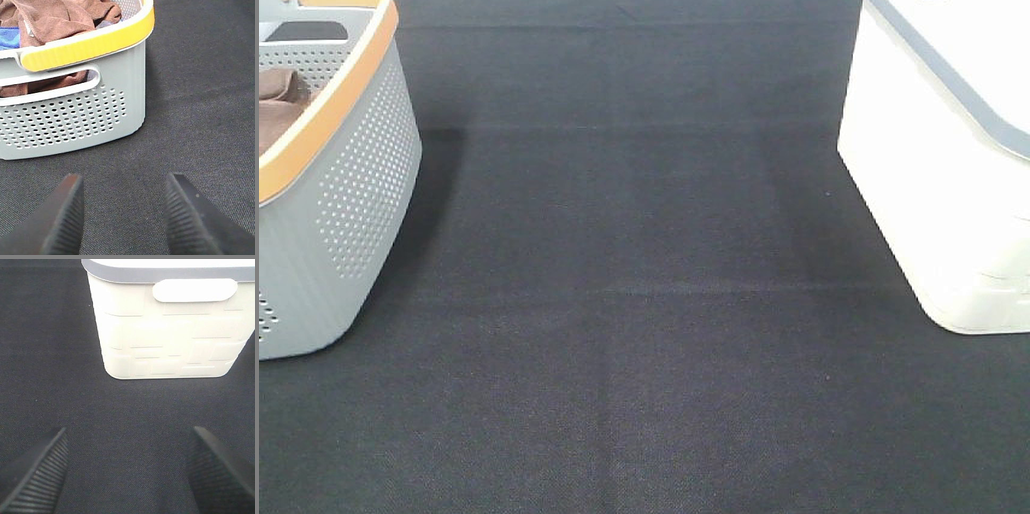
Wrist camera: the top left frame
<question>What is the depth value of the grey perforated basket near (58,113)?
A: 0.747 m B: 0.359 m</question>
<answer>B</answer>
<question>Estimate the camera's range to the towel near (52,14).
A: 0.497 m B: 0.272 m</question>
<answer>A</answer>
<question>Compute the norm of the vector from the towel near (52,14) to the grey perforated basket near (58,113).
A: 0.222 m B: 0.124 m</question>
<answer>A</answer>
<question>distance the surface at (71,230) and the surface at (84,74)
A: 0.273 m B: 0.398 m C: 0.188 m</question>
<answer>A</answer>
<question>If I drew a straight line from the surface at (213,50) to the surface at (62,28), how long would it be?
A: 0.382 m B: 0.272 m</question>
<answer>B</answer>
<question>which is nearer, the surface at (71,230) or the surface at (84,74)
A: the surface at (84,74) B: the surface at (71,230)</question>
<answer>B</answer>
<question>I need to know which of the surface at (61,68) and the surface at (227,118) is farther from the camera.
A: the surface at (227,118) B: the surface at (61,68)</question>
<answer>A</answer>
